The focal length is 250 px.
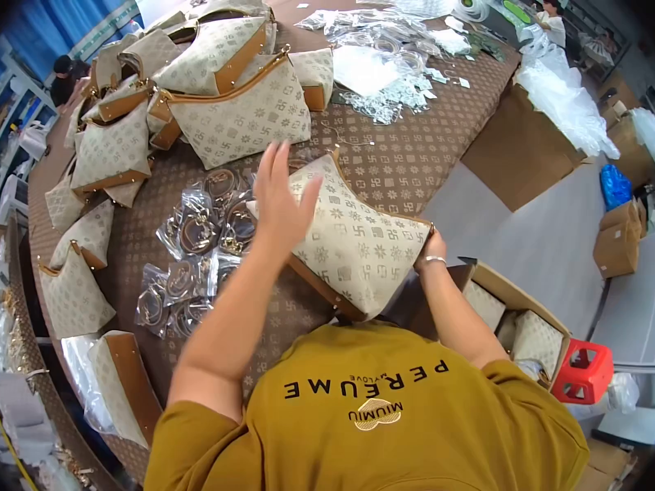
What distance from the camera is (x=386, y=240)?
0.404 m

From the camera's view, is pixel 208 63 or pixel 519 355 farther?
pixel 519 355

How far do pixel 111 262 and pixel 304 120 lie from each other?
68.7 centimetres

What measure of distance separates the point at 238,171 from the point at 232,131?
4.75 inches

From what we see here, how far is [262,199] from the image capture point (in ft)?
1.039

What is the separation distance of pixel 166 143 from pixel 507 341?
1523 millimetres

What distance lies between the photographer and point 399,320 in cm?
110.2

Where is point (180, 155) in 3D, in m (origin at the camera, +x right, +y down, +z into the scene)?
(-0.429, -0.267, 0.614)

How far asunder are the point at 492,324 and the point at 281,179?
103.2cm

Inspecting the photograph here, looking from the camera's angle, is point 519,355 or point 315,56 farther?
point 519,355

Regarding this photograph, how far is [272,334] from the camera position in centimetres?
49.2

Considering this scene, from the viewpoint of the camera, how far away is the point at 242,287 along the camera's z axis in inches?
11.13

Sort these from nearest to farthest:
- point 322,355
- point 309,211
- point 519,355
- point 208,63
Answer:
1. point 322,355
2. point 309,211
3. point 208,63
4. point 519,355

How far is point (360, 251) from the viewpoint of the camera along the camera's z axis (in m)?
0.381

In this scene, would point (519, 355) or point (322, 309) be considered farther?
point (519, 355)

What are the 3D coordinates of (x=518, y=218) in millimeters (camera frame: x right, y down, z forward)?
(1163, -170, 1211)

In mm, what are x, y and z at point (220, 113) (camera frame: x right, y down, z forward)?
(-224, -280, 446)

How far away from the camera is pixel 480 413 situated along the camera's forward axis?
0.508 ft

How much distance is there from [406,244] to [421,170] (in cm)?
25.0

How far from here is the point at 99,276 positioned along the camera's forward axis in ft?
1.802

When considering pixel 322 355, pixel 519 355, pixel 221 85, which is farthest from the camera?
pixel 519 355

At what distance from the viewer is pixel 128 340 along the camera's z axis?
43.9 cm

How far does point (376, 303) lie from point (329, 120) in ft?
1.588
